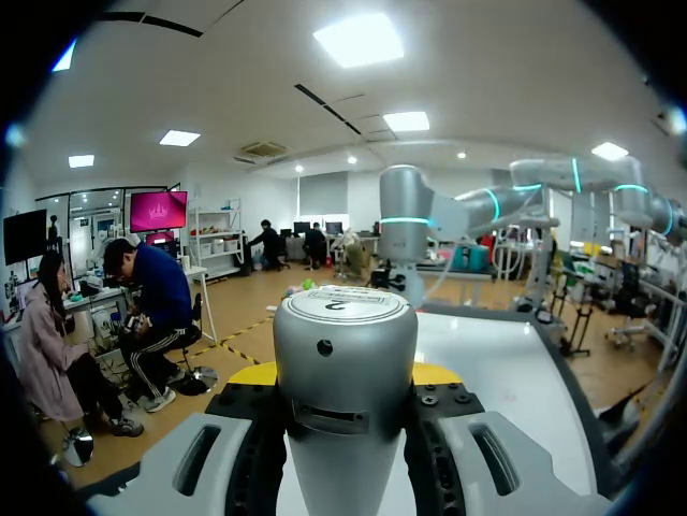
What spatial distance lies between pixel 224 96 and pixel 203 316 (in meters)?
2.753

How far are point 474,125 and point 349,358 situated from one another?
3.769m

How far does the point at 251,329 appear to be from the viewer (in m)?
2.210

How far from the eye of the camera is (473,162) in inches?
157.71

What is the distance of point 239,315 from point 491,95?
403.7 centimetres

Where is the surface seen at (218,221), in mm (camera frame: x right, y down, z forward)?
(-2840, -958, 4299)

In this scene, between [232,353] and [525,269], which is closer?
[232,353]

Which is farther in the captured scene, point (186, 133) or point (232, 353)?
point (186, 133)

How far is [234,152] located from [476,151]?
15.280 ft

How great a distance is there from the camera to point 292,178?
18.932ft

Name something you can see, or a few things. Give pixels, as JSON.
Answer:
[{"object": "probe", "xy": [344, 328]}]

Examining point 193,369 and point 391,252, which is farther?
point 193,369

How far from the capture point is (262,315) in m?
2.611

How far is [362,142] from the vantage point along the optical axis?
3.793m

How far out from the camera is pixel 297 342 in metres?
0.067

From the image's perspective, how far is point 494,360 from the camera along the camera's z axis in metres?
0.423

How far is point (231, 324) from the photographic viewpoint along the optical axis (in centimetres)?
231.0

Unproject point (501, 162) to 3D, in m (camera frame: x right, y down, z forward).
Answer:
(3.215, -2.174, 3.634)
